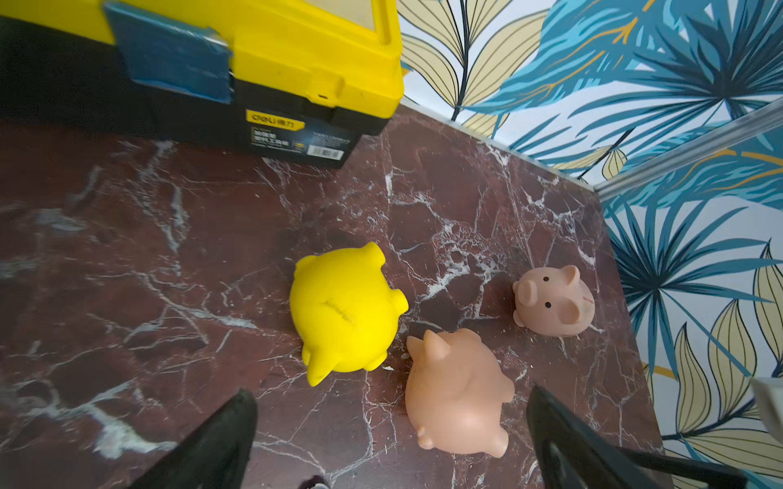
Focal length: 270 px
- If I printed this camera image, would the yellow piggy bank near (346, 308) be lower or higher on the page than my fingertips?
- higher
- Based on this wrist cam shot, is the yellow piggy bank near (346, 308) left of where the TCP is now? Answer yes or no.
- yes
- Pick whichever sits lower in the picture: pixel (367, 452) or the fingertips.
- pixel (367, 452)
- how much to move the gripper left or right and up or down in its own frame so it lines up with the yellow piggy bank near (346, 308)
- left: 38 mm, down: 67 mm
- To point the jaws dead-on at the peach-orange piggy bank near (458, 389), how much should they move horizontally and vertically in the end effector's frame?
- right: 67 mm, down: 154 mm
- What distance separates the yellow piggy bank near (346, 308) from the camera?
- 239 mm
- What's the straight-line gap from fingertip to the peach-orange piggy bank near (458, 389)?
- 205 mm
